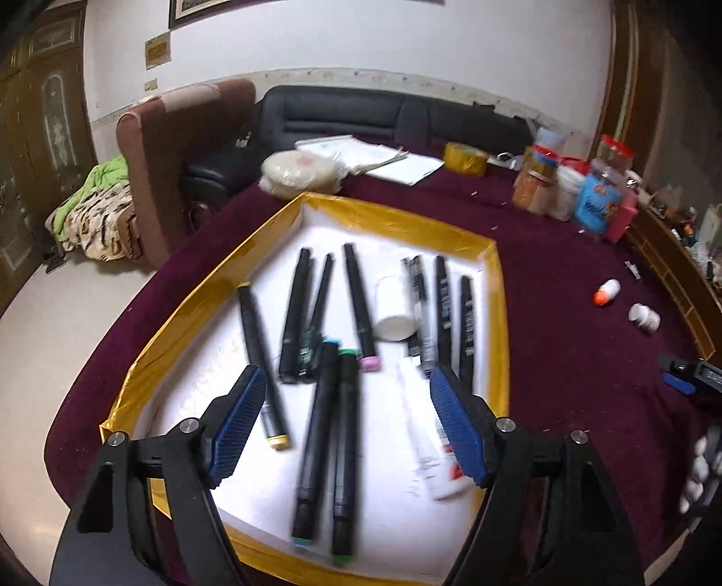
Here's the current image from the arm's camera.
From this vantage point, how far off is the spot at [295, 113]? Answer in a sentence.
Answer: It's 1296 millimeters away.
How far is the spot at [381, 111] from where the picture was taken? Tell me briefly.
Answer: Maybe 1241 millimeters.
If you measured from the camera, would the spot at [465, 87] or the spot at [365, 457] be closer? Answer in a sentence.
Answer: Pretty sure it's the spot at [365, 457].
Looking at this photo, what's the depth of the spot at [269, 197]? Tell me briefly.
Answer: 376 millimeters or so.
How far away does the spot at [220, 490] sit from the point where this was shot? Tell me briefly.
Answer: 127 millimeters.
How far apart, point to point, are the spot at [381, 111] and the spot at [465, 87]? Answer in a sentence.
Answer: They're about 583 millimeters apart.
